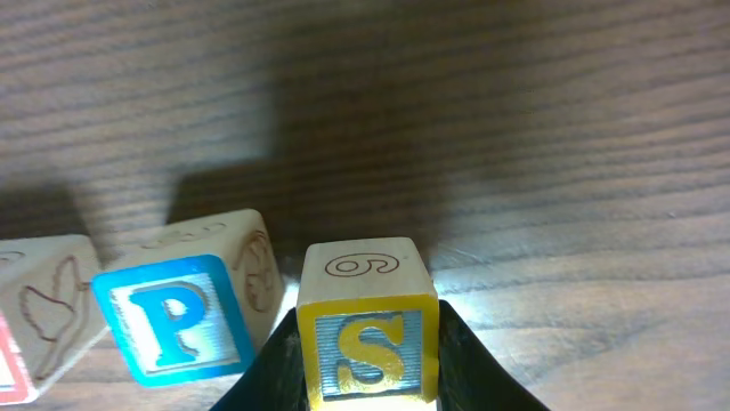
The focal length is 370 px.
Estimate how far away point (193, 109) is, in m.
0.095
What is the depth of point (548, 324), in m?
0.113
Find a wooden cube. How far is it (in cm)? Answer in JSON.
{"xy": [368, 298], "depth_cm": 7.6}
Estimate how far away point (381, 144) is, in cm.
9.7
